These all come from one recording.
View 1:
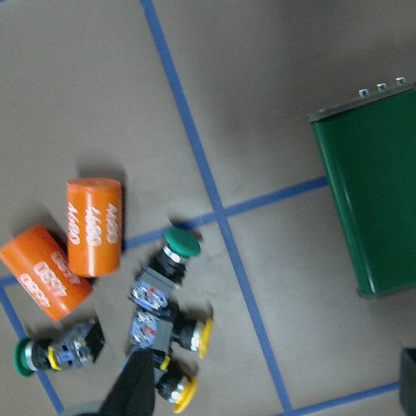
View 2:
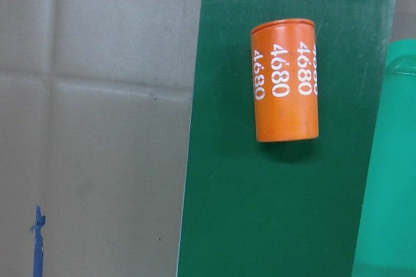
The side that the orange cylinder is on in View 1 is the left.
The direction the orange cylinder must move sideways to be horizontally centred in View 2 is left.
